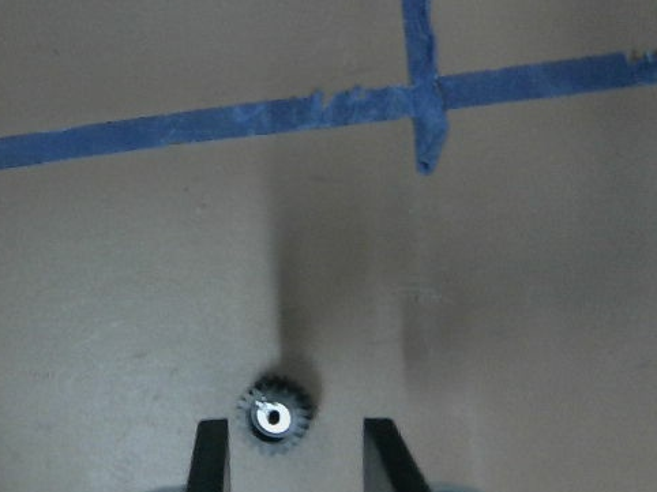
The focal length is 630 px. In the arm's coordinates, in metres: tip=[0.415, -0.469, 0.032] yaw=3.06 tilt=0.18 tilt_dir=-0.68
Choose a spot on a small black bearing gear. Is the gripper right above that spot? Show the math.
Small black bearing gear: at (273, 416)
Going straight down, the gripper lands at: (304, 423)
Error right in the image ≈ -0.009 m
Error up in the image ≈ 0.002 m
Image right, in the arm's axes = (cos(yaw), sin(yaw)) = (cos(3.06), sin(3.06)) = (-0.997, 0.082)
Image up, in the arm's axes = (-sin(yaw), cos(yaw)) = (-0.082, -0.997)
Move = error right · image right + error up · image up = -0.009 · (-0.997, 0.082) + 0.002 · (-0.082, -0.997) = (0.009, -0.003) m
New position = tip + move = (0.415, -0.469) + (0.009, -0.003) = (0.424, -0.472) m
Length of the move = √(0.009² + (-0.003)²) = 0.009 m
Lined up (within 0.02 m)? 0.009 < 0.02, so yes
